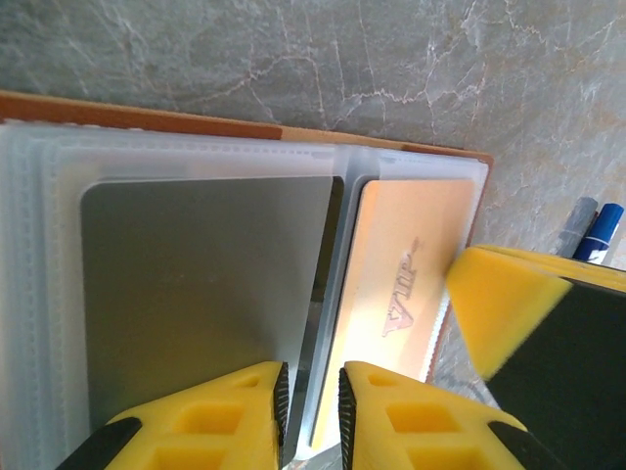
<question>how far sideways is the grey card seen at (206, 284) from the tool tip
[centimetres]</question>
<answer>2.0 centimetres to the left</answer>
<question>Determine the axial distance between the fingertips and the tan-orange card seen at (406, 265). [centimetres]</question>
<answer>3.2 centimetres</answer>
<question>What left/right and up/down correction puts the tan-orange card seen at (406, 265) dead ahead of the jaws, in centimetres?</question>
<answer>2.8 centimetres to the right, 1.3 centimetres up</answer>
<question>In the end effector frame, what up/down move lines me up with the grey card seen at (206, 284), in centimetres?</question>
<answer>3.2 centimetres up</answer>
